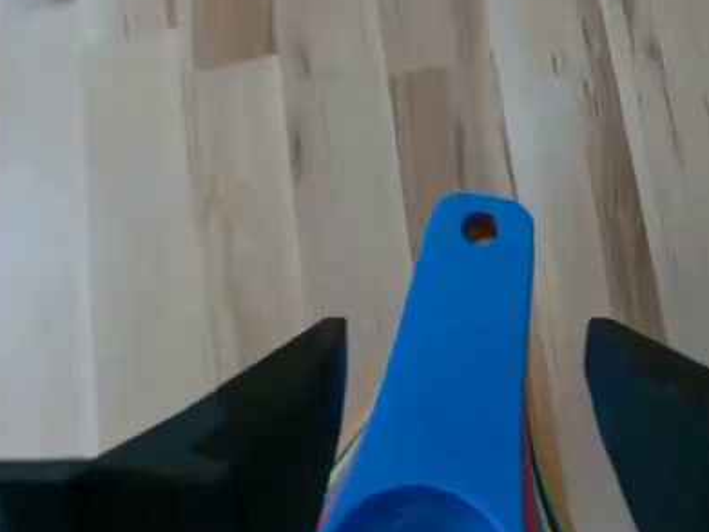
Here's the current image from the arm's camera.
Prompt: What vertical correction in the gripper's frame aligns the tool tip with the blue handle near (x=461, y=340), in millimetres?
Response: It's 20 millimetres down in the gripper's frame.

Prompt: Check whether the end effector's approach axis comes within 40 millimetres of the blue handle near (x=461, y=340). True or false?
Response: true

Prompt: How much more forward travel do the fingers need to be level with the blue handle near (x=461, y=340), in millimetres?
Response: 39 millimetres along the approach axis.

